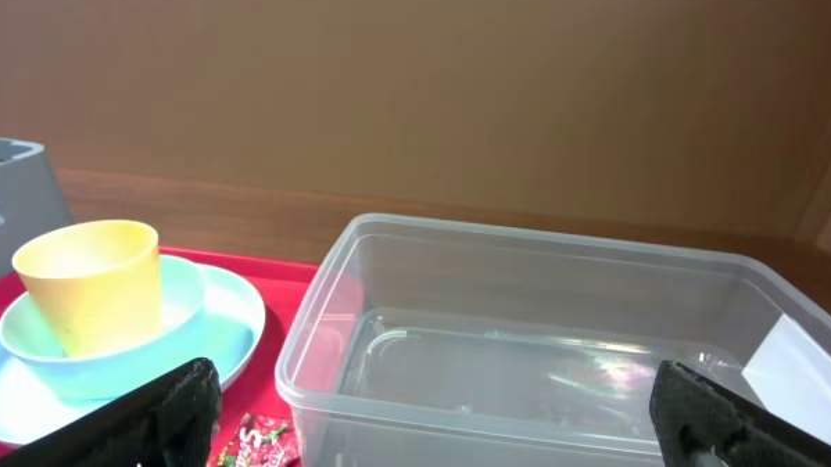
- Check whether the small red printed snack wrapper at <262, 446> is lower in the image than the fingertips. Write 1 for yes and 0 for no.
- 1.
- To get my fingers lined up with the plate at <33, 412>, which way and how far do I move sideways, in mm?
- The lateral shift required before the jaws line up with the plate at <33, 412> is 250 mm to the left.
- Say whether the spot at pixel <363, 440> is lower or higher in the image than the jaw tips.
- In the image, the spot at pixel <363, 440> appears lower than the jaw tips.
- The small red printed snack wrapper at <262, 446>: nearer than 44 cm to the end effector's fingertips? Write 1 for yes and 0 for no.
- 1
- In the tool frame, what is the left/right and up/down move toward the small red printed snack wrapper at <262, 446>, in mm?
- To line the gripper up with the small red printed snack wrapper at <262, 446> in its own frame, it should move 102 mm to the left and 161 mm down.
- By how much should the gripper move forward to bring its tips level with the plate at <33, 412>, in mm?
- Only counting the approach direction, the plate at <33, 412> is forward of the fingertip plane by 128 mm.
